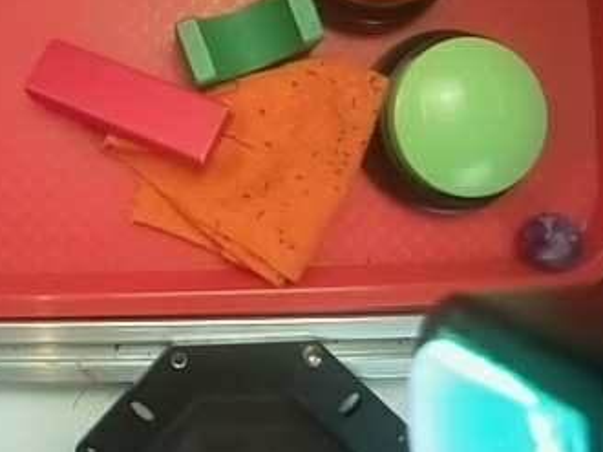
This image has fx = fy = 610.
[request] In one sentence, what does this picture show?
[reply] A red tray holds an orange cloth, red and green blocks, a green push button and a small dark purple ball-like object, with part of a gripper in view below.
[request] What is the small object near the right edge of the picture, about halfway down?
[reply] It is a small, round, shiny, dark purple object.
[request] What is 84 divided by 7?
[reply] 12
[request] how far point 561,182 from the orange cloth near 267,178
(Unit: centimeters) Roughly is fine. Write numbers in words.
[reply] fifteen centimetres
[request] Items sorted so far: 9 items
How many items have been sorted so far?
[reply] 9 items
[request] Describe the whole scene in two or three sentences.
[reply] A red tray fills the upper part of the view, with a folded orange cloth dotted with dark specks lying on it. A red block rests against the cloth, a green arched block sits above it, and a light green dome button with a black base is to the right. Below the tray are a metallic strip, a black bracket with holes and a blurry, glowing teal gripper part.
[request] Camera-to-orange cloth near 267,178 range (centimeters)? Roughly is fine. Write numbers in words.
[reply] twenty-seven centimetres
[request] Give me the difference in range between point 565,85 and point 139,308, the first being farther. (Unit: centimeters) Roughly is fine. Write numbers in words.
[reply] four centimetres
